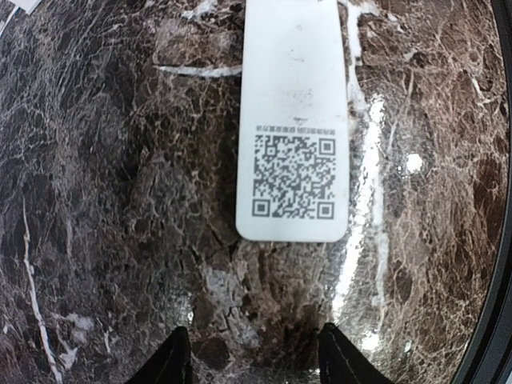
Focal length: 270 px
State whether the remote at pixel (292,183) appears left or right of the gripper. Right.
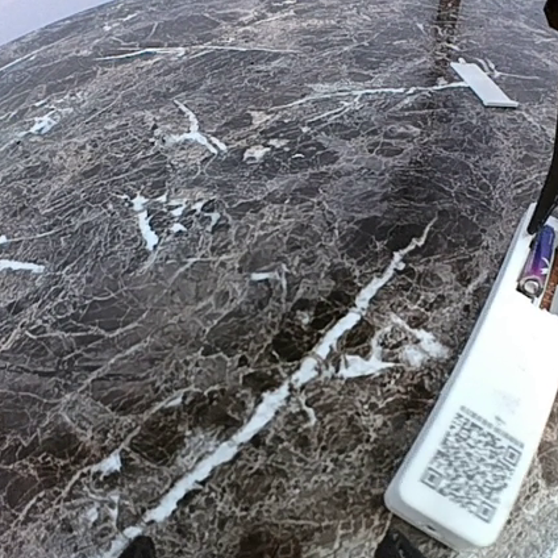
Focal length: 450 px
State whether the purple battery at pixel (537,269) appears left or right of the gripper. Right.
